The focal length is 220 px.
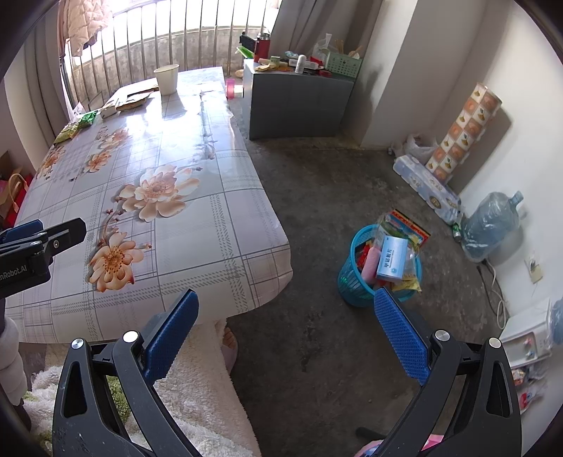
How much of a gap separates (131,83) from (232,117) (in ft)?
7.27

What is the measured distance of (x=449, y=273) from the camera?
0.85m

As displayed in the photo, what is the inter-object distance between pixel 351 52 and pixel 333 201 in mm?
879

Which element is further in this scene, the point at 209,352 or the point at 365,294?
the point at 365,294

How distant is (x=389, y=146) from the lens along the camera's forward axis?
1304mm

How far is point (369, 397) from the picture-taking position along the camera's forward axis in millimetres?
539

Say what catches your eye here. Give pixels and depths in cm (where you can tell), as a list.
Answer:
- blue-and-white box [391,258]: 52.6 cm
- water jug [493,225]
- grey cabinet [295,105]: 101.3 cm

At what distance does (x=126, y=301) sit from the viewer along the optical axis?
0.19 meters

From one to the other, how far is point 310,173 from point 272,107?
0.41 meters

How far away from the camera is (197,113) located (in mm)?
404

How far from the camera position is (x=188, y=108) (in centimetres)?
41.7

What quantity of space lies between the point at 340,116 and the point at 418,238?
896 mm

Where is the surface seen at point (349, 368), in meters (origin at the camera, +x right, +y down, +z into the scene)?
(0.204, 0.454, 0.594)

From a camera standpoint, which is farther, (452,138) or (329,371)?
(452,138)

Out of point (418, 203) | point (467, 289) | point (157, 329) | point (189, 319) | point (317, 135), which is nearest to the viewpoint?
point (157, 329)

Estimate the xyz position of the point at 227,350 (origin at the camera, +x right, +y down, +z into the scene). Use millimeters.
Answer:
(-171, 336, 531)

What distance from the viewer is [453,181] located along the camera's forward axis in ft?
3.79

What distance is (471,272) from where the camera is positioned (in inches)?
34.77
